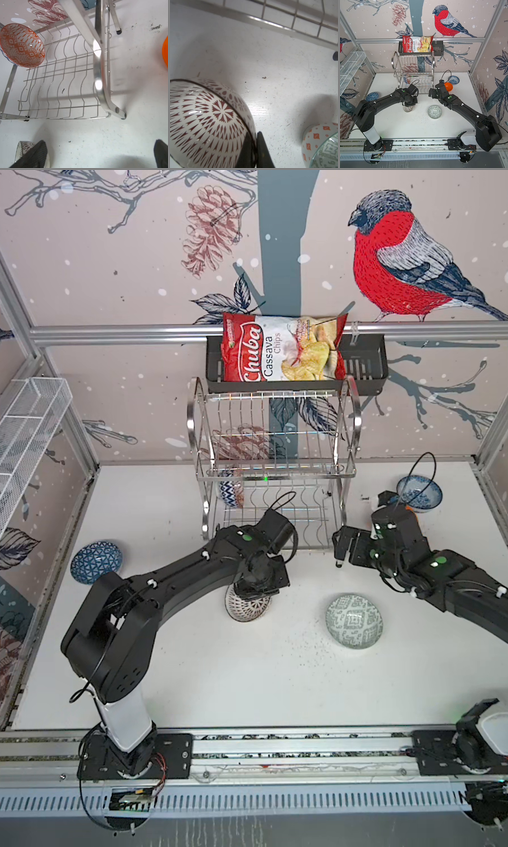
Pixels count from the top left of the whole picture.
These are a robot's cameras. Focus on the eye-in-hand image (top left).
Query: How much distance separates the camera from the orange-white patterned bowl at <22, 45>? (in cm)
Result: about 38 centimetres
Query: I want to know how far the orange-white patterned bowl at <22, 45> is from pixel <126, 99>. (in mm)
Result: about 350 millimetres
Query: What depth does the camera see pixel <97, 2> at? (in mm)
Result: about 169 millimetres
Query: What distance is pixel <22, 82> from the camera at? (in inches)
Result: about 18 inches
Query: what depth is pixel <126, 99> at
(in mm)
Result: about 248 millimetres
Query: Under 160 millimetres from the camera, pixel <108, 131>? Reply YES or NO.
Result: NO
